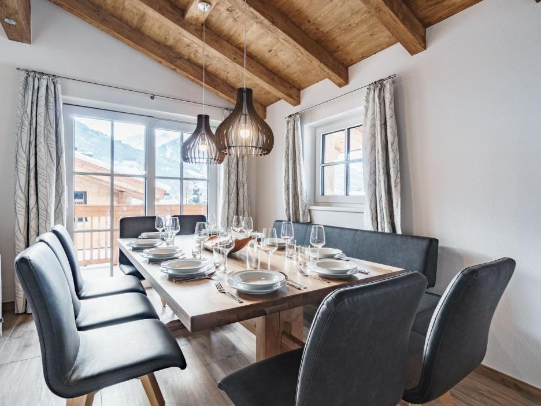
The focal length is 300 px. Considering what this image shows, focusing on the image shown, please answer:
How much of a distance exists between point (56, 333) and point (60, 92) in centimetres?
277

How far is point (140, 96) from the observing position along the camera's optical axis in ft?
10.9

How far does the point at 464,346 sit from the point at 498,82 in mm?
1637

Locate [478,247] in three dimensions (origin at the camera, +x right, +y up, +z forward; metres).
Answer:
(1.34, -0.29, 1.92)

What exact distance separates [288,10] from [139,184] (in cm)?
238

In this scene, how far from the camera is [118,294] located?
1.91m

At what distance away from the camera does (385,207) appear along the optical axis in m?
2.31

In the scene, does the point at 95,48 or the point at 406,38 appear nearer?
the point at 406,38

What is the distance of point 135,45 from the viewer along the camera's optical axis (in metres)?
3.11

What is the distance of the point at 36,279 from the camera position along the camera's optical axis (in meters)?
0.91

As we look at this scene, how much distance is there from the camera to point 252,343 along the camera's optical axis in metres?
2.19

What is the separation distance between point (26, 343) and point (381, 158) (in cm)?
298

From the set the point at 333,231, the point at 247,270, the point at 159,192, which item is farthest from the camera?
the point at 159,192

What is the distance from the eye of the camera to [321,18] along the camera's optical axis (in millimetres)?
2377

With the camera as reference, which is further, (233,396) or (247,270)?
(247,270)

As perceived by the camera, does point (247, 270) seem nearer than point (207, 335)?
Yes

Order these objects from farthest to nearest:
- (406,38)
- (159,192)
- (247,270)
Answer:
(159,192) → (406,38) → (247,270)

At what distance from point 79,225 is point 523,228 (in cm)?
379

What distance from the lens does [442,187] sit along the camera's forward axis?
2.11 m

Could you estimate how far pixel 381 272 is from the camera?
151 centimetres

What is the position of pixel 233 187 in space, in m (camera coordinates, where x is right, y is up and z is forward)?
(-0.48, 0.20, 3.80)

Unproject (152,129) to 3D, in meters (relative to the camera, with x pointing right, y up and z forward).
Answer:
(-1.41, 0.87, 3.51)

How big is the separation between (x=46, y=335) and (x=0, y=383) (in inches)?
48.9
